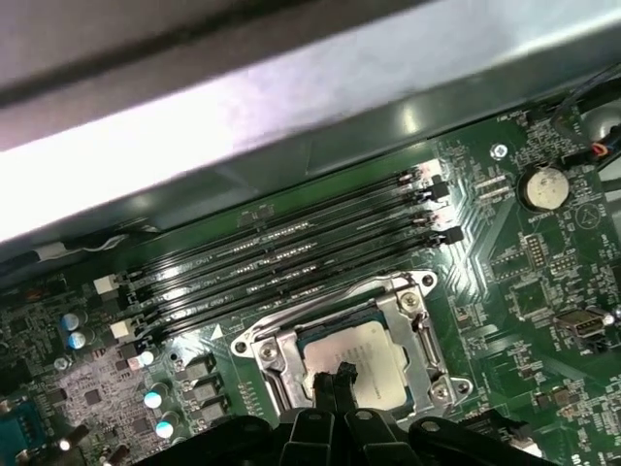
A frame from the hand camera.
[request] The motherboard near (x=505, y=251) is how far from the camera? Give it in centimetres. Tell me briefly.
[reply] Around 18.6 cm.
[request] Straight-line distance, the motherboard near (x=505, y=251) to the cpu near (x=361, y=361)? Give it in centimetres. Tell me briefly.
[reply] 8.8 cm
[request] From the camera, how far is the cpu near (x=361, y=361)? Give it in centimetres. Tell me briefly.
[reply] Estimated at 17.8 cm.
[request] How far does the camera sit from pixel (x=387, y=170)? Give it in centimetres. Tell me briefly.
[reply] Looks like 18.1 cm.
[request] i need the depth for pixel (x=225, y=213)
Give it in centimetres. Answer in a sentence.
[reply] I'd say 18.1 cm.
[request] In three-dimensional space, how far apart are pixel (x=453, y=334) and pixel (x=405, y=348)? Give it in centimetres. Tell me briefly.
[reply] 2.7 cm or so.
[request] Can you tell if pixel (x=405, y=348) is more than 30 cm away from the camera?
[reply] No.
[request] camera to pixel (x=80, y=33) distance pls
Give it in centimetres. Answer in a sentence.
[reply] The camera is 3.0 cm from pixel (x=80, y=33).
